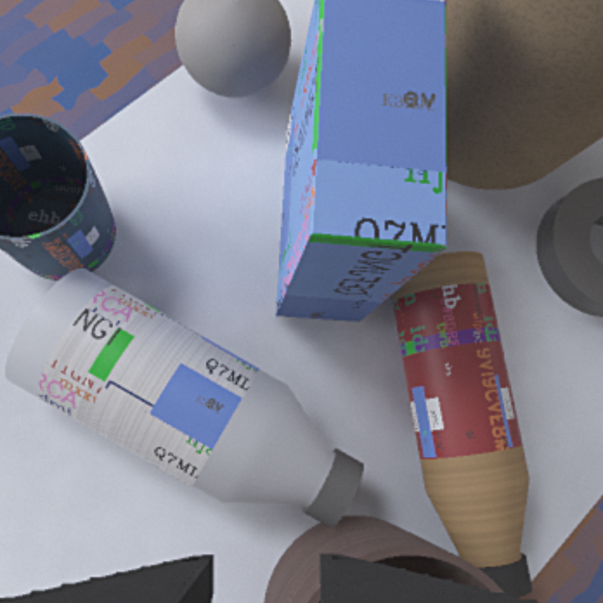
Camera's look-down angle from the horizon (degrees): 76
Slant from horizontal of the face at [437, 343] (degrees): 34
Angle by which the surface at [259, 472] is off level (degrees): 35
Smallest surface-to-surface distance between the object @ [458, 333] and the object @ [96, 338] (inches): 1.1
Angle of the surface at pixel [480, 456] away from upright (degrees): 79
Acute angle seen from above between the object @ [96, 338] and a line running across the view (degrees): 29
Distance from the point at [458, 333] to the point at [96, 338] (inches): 5.9
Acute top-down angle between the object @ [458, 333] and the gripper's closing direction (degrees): 82
